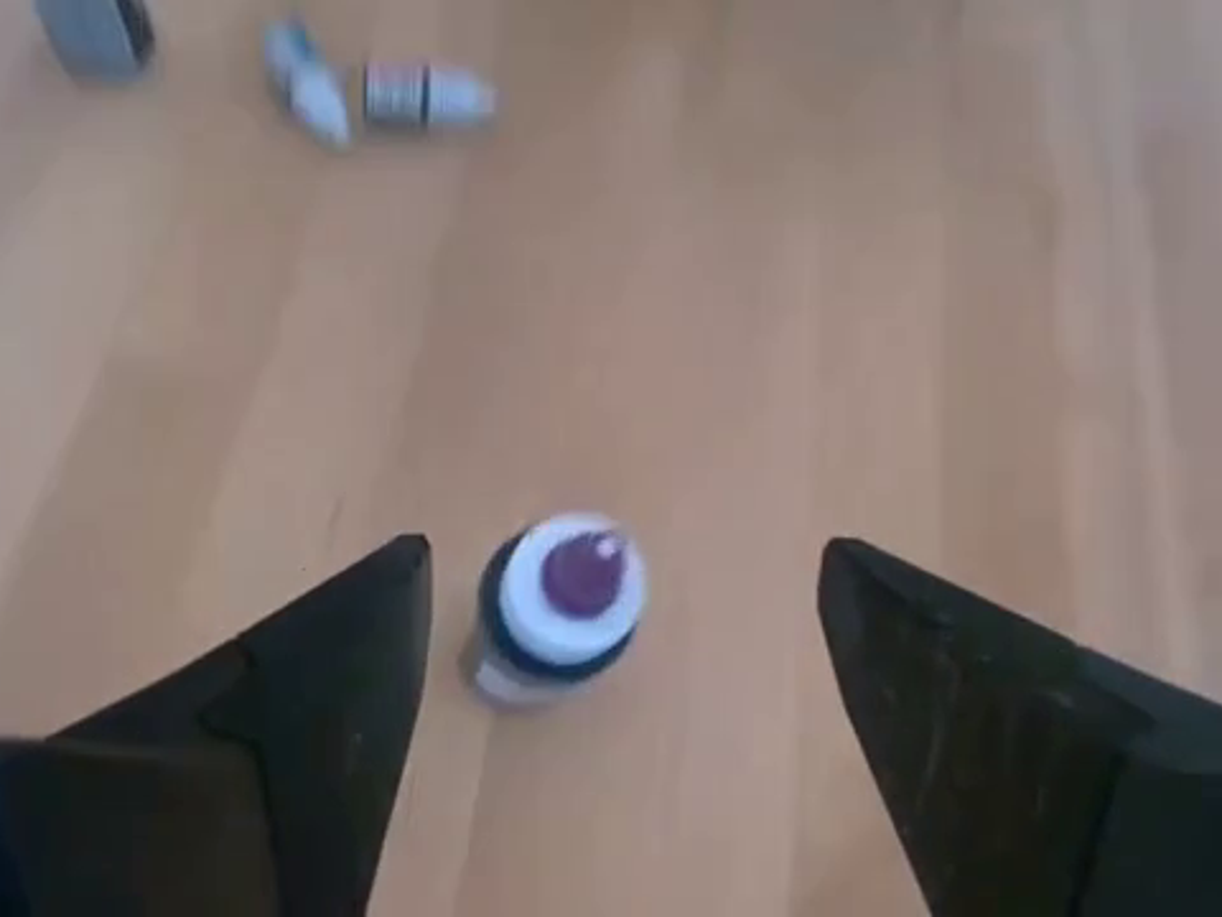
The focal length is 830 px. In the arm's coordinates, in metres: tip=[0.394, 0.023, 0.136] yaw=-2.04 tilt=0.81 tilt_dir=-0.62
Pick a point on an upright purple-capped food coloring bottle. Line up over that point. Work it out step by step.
Upright purple-capped food coloring bottle: at (563, 607)
Where the gripper would land: (548, 692)
Offset right in the image ≈ 0.000 m
Offset up in the image ≈ 0.013 m
Image right, in the arm's axes = (cos(yaw), sin(yaw)) = (cos(-2.04), sin(-2.04)) = (-0.452, -0.892)
Image up, in the arm's axes = (-sin(yaw), cos(yaw)) = (0.892, -0.452)
Move = offset right * image right + offset up * image up = 0.000 * (-0.452, -0.892) + 0.013 * (0.892, -0.452) = (0.012, -0.006) m
Goal = tip + move = (0.394, 0.023) + (0.012, -0.006) = (0.406, 0.017) m
Distance to move = sqrt(0.012^2 + (-0.006)^2) = 0.013 m
Lined up already (within 0.02 m)? 0.013 < 0.02, so yes
